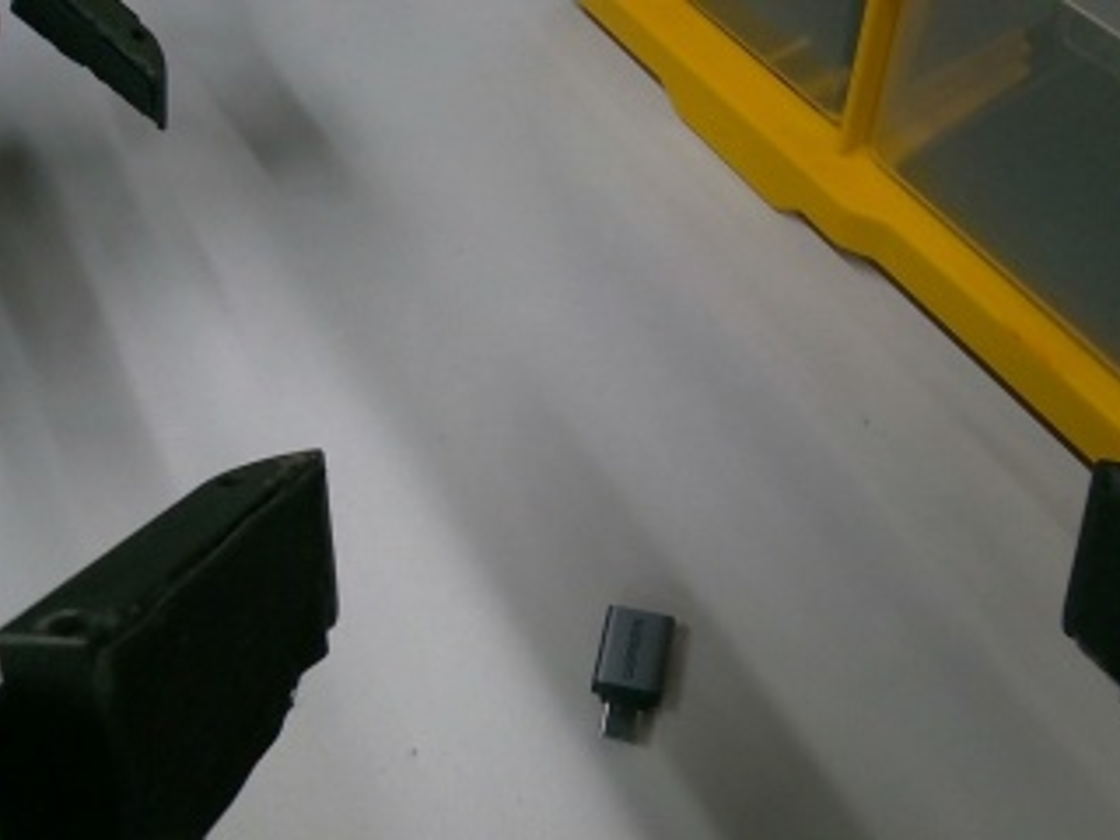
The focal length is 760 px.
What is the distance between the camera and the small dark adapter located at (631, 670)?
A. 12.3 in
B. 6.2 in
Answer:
B
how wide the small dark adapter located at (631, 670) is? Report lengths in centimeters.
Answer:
1.4 cm
